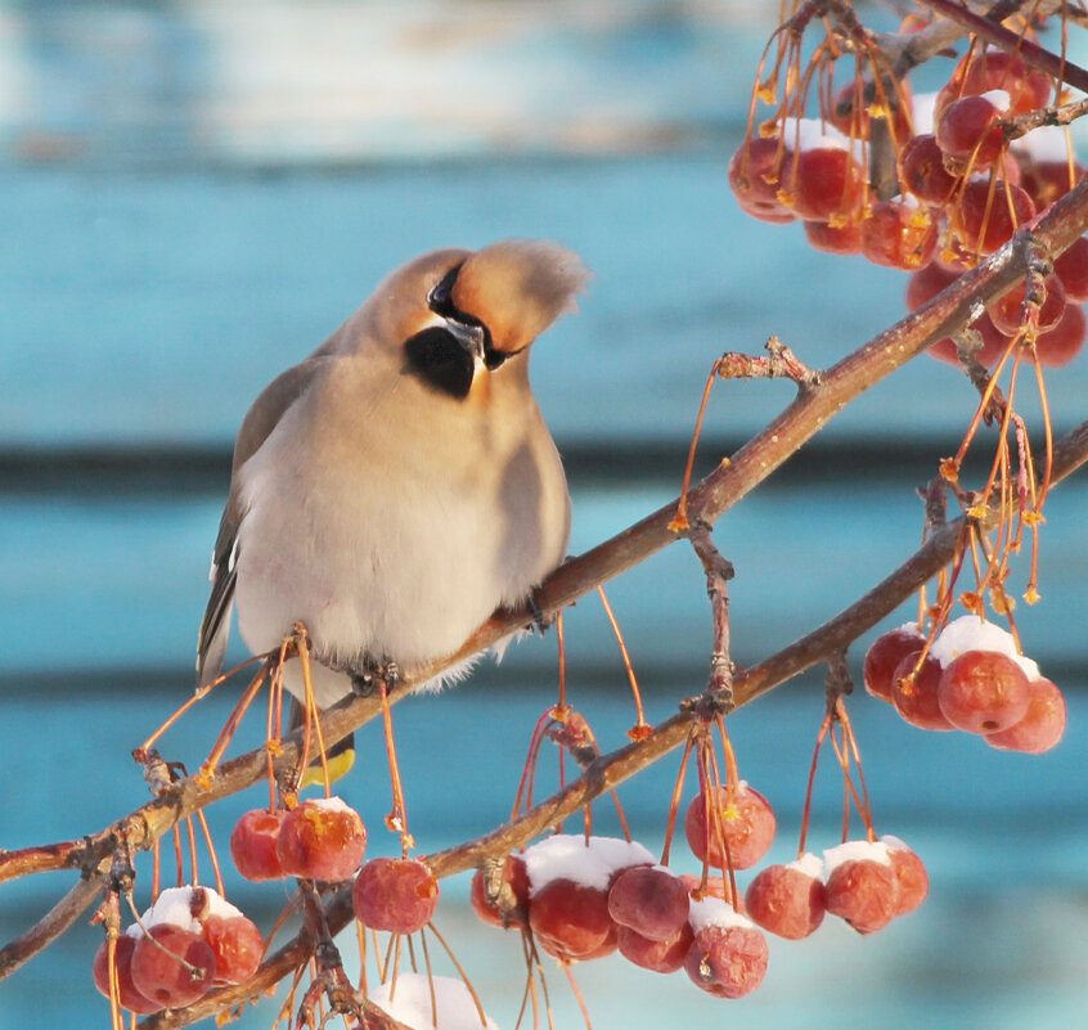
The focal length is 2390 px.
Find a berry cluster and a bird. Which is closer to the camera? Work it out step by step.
Berry cluster: pixel (626, 912), depth: about 30.9 cm
Bird: pixel (398, 475), depth: about 39.7 cm
Depths: 30.9 < 39.7
Answer: berry cluster
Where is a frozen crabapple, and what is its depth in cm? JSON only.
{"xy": [733, 824], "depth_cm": 31.3}
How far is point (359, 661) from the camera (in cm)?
40.2
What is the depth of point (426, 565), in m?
0.39
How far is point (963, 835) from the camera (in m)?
0.53
